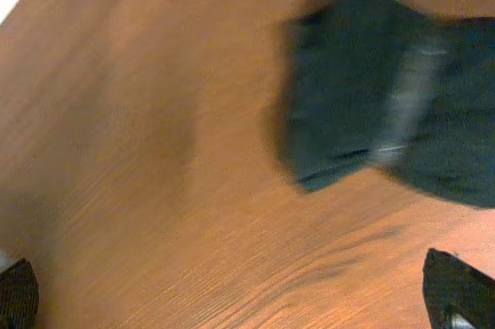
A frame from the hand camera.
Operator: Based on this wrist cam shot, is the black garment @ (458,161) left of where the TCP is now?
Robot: Nope.
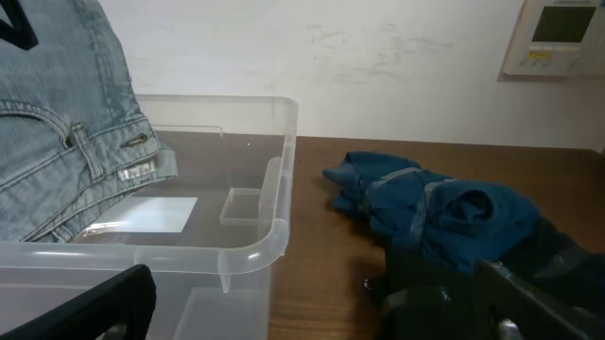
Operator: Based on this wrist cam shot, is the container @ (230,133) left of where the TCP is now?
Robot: Yep.
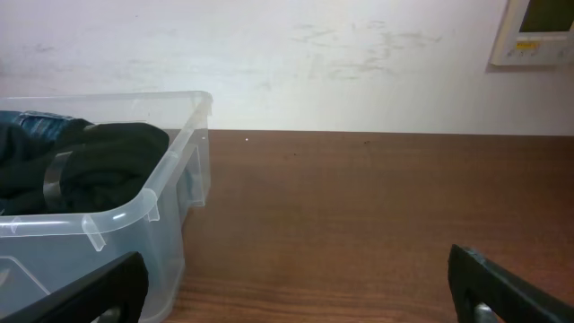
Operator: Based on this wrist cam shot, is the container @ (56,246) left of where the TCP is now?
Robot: Yep.
